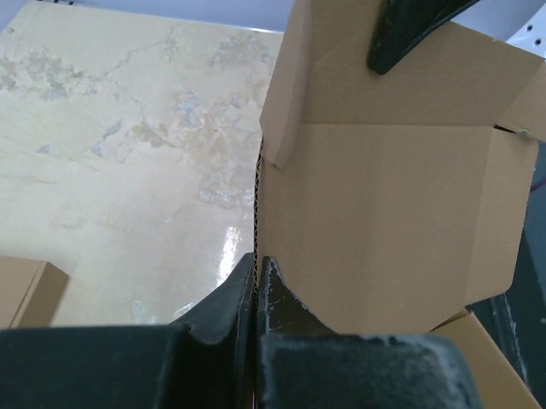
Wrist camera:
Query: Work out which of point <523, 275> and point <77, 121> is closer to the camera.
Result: point <523, 275>
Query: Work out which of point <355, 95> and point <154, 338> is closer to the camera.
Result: point <154, 338>
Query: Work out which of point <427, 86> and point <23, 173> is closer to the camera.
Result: point <427, 86>
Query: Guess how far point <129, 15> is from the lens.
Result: 62.4 cm
